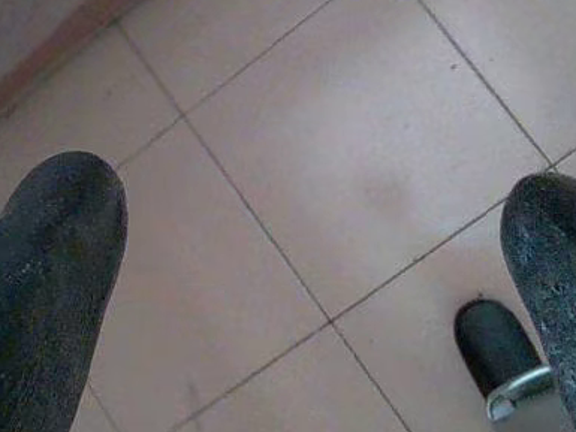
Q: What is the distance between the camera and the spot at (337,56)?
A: 26.2 inches
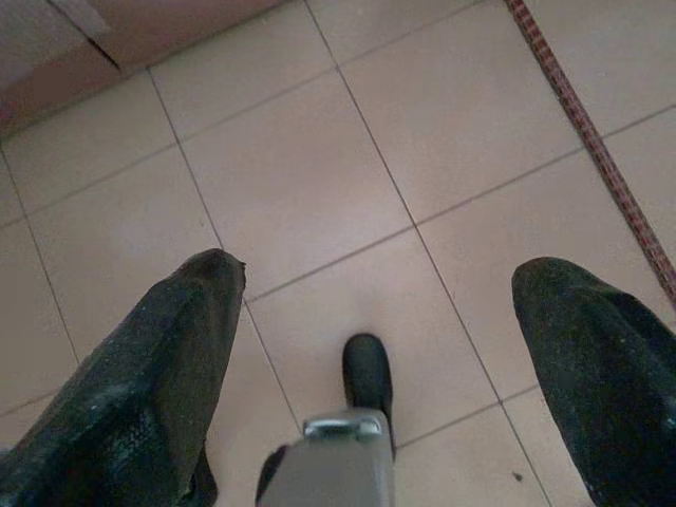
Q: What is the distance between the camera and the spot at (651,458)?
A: 2.4 inches
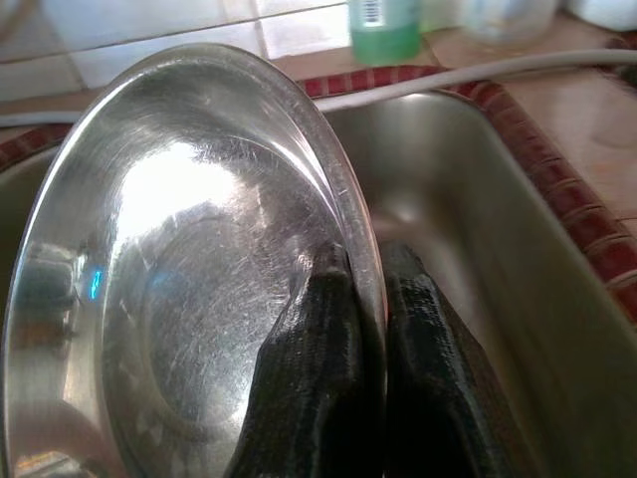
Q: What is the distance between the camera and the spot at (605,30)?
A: 12.5 inches
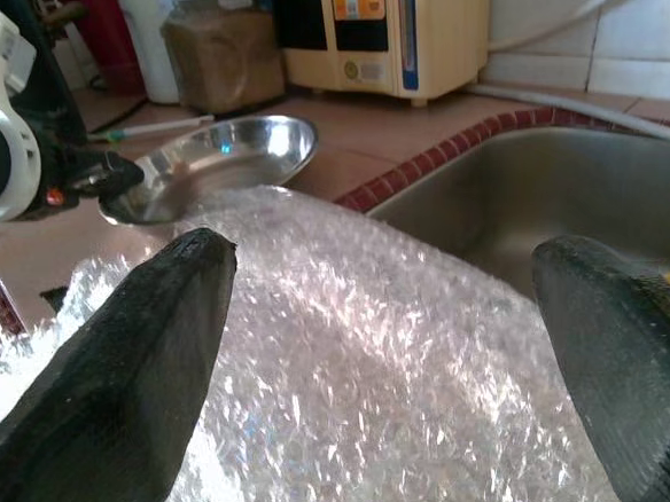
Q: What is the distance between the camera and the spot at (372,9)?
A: 17.6 inches
